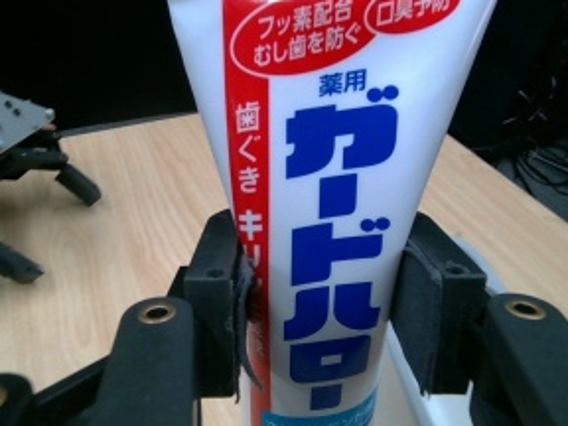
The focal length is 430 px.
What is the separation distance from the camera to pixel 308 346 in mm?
90

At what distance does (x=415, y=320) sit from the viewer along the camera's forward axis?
0.083 meters

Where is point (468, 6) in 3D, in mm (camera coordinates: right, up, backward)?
(27, 30, -61)

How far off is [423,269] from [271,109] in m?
0.040

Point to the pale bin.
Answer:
(444, 419)

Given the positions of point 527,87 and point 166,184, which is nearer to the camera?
point 166,184

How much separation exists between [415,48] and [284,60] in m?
0.019

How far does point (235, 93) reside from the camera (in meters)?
0.066

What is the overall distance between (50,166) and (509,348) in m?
0.400

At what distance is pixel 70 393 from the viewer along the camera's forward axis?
0.062m

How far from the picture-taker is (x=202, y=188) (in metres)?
0.441

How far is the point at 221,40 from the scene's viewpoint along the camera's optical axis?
0.062 m

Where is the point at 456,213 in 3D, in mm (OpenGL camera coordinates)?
(183, -1, -456)

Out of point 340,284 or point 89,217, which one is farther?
point 89,217

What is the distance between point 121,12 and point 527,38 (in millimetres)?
1378

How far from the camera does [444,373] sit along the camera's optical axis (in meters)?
0.079

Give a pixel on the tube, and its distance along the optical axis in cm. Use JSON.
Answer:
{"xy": [338, 170], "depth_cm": 7.2}

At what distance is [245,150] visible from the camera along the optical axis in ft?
0.231

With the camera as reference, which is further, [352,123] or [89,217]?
[89,217]
